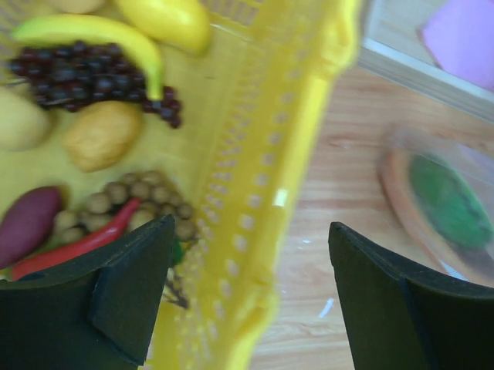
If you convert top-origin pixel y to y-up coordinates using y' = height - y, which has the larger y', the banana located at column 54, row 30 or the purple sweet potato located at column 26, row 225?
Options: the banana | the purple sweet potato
the banana
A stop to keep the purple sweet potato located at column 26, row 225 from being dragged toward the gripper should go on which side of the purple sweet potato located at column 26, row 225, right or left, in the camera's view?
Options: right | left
right
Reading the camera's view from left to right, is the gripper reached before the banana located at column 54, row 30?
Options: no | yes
no
